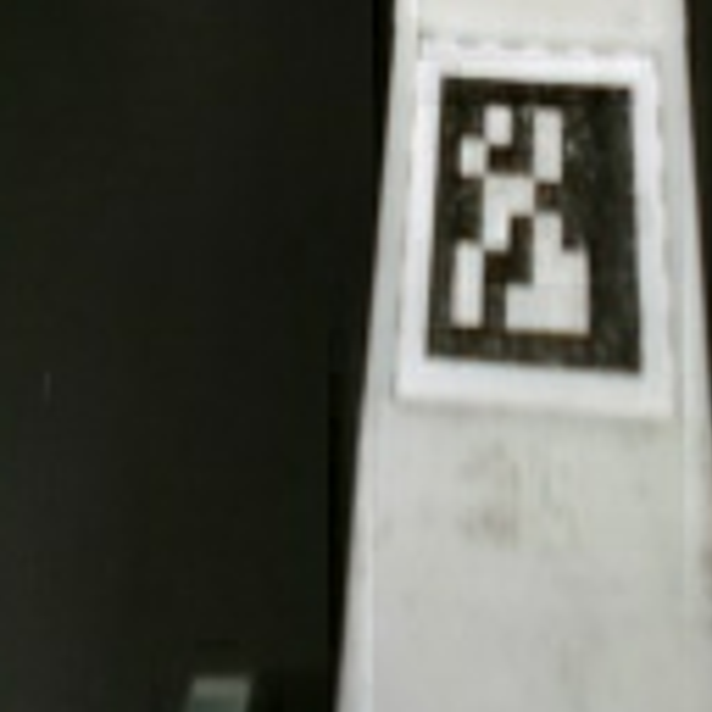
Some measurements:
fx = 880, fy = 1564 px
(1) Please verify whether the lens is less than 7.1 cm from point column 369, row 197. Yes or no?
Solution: no
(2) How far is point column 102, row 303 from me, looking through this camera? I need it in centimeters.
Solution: 16.9
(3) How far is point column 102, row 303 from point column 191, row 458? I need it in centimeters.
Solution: 2.5
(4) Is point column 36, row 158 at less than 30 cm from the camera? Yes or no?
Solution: yes
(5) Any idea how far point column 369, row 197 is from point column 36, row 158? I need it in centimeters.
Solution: 6.4
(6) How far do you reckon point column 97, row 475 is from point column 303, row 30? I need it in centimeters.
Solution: 6.2
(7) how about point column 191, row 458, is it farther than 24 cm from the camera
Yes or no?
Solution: no
